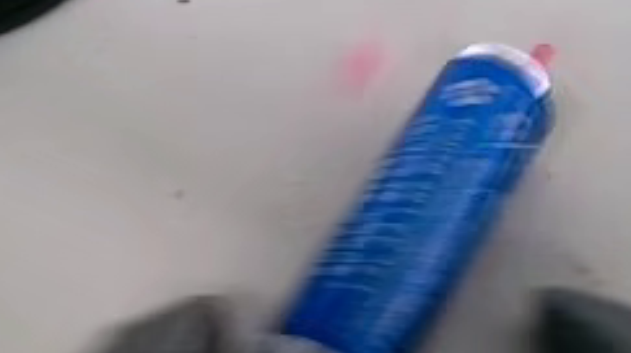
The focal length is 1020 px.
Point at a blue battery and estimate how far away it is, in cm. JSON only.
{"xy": [341, 349], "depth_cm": 9.6}
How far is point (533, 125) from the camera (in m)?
0.11
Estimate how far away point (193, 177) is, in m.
0.12
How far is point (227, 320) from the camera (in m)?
0.11
